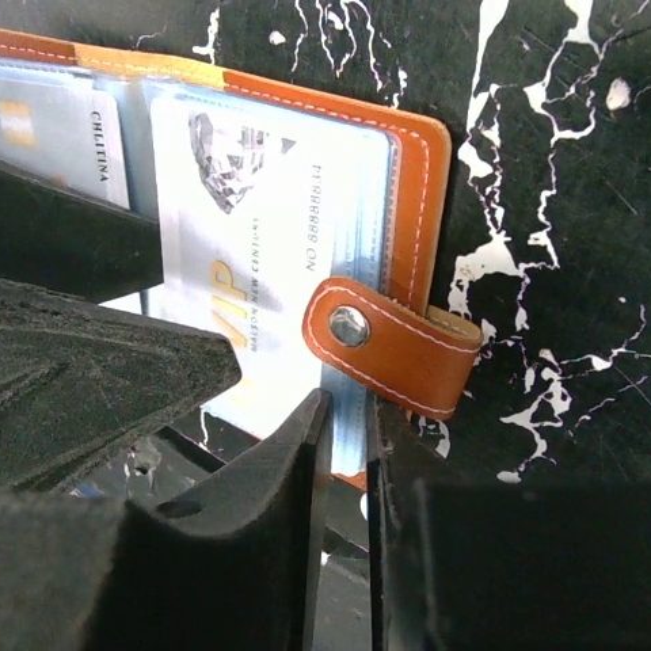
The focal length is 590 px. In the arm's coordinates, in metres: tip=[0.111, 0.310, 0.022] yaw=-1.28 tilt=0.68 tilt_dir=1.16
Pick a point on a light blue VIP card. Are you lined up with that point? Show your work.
Light blue VIP card: at (273, 175)
Where the gripper would land, going straight down: (345, 401)
Offset right in the picture ≈ -0.016 m
Offset up in the picture ≈ 0.055 m
Picture right, in the arm's axes = (cos(yaw), sin(yaw)) = (cos(-1.28), sin(-1.28)) = (0.287, -0.958)
Picture up, in the arm's axes = (-sin(yaw), cos(yaw)) = (0.958, 0.287)
Move = offset right × picture right + offset up × picture up = -0.016 × (0.287, -0.958) + 0.055 × (0.958, 0.287) = (0.048, 0.031) m
Goal = tip + move = (0.111, 0.310) + (0.048, 0.031) = (0.159, 0.341) m
Distance to move = √(0.048² + 0.031²) = 0.057 m
Lined up (within 0.02 m)? 0.057 ≥ 0.02, so no
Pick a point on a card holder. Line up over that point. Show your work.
Card holder: at (410, 362)
Where the gripper would land, going straight down: (345, 401)
Offset right in the picture ≈ 0.020 m
Offset up in the picture ≈ 0.019 m
Picture right, in the arm's axes = (cos(yaw), sin(yaw)) = (cos(-1.28), sin(-1.28)) = (0.287, -0.958)
Picture up, in the arm's axes = (-sin(yaw), cos(yaw)) = (0.958, 0.287)
Move = offset right × picture right + offset up × picture up = 0.020 × (0.287, -0.958) + 0.019 × (0.958, 0.287) = (0.024, -0.014) m
Goal = tip + move = (0.111, 0.310) + (0.024, -0.014) = (0.135, 0.296) m
Distance to move = √(0.024² + (-0.014)²) = 0.028 m
Lined up already (within 0.02 m)? 0.028 ≥ 0.02, so no
